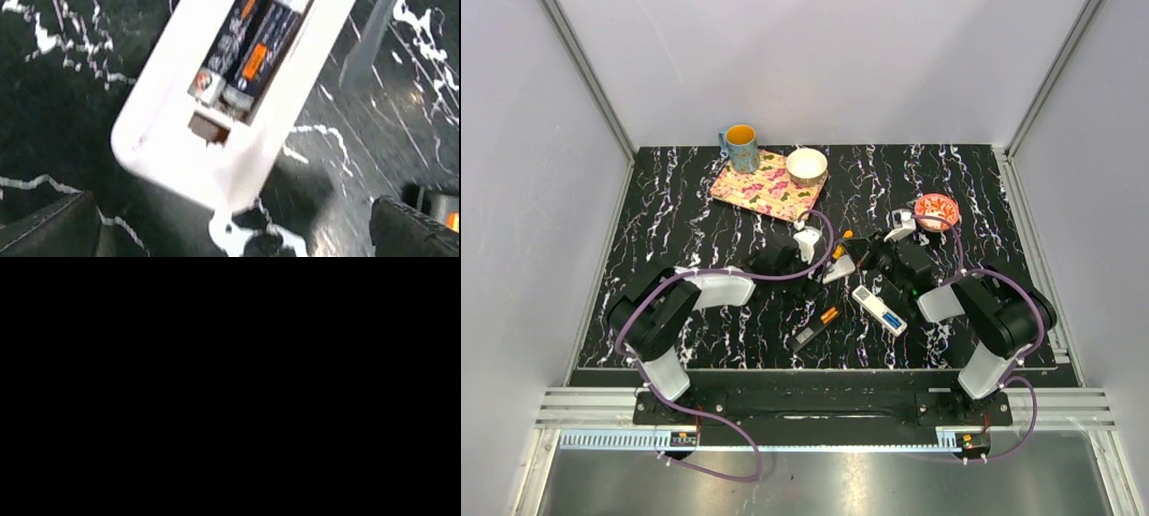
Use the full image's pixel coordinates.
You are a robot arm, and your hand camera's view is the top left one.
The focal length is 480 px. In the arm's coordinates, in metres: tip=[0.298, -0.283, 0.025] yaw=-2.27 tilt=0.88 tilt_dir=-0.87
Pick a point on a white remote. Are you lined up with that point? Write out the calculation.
White remote: at (247, 81)
Going straight down, the gripper lands at: (221, 202)
Gap right in the picture ≈ 0.003 m
Gap up in the picture ≈ 0.038 m
Picture right, in the arm's axes = (cos(yaw), sin(yaw)) = (cos(-2.27), sin(-2.27)) = (-0.644, -0.765)
Picture up, in the arm's axes = (-sin(yaw), cos(yaw)) = (0.765, -0.644)
Move = gap right · picture right + gap up · picture up = 0.003 · (-0.644, -0.765) + 0.038 · (0.765, -0.644) = (0.027, -0.027) m
New position = tip + move = (0.298, -0.283) + (0.027, -0.027) = (0.325, -0.310) m
Length of the move = √(0.027² + (-0.027)²) = 0.038 m
Lined up (within 0.02 m)? 0.038 ≥ 0.02, so no
